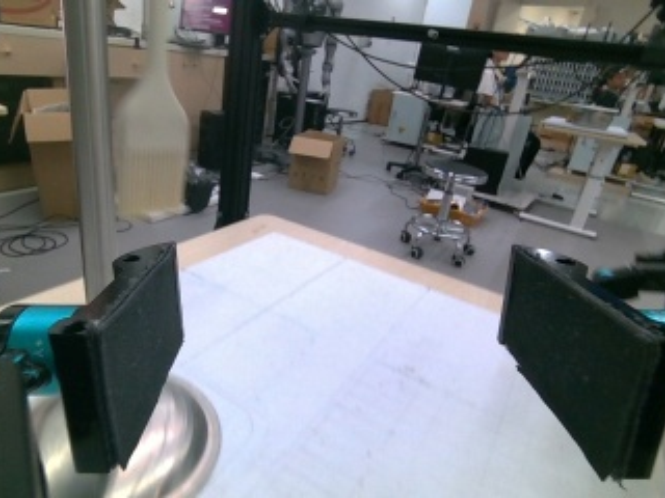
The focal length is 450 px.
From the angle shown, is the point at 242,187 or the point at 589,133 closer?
the point at 242,187

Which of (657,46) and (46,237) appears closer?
(657,46)

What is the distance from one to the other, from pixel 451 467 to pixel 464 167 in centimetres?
214.7

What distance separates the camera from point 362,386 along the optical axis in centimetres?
40.6

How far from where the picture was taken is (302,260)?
2.055 ft

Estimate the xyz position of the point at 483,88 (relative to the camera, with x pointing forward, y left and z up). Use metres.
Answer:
(3.716, -1.201, 1.294)

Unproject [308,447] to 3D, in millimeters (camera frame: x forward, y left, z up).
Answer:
(333, 18, -147)

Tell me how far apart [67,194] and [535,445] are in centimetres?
221.7

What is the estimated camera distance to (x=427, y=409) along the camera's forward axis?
1.290ft

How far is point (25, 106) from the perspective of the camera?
204.8 cm

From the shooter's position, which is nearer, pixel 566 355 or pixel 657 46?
pixel 566 355

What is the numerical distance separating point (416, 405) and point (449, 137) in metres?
3.963

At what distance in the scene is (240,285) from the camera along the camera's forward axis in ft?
1.752

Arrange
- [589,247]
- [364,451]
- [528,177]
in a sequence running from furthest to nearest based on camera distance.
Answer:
[528,177] > [589,247] > [364,451]

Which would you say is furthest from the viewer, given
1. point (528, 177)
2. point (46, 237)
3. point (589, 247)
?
point (528, 177)

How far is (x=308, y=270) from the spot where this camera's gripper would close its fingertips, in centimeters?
48.6

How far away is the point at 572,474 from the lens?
0.356 metres

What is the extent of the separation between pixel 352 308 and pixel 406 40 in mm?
832

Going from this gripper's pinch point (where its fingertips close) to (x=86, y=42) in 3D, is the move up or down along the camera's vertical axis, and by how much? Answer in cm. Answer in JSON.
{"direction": "up", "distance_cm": 10.2}

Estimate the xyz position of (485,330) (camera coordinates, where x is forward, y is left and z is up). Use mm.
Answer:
(532, -174, -94)

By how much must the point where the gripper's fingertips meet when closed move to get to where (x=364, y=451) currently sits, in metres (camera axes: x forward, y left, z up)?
(0.226, -0.023, -0.144)

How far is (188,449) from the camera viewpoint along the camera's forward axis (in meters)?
0.305

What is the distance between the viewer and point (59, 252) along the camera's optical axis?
1835 millimetres

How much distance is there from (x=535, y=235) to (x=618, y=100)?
1297mm

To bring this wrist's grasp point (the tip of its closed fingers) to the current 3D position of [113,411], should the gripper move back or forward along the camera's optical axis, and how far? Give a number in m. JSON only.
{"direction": "back", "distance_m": 0.049}

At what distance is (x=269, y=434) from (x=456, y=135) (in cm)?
402.4

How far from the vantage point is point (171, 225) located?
2.272 metres
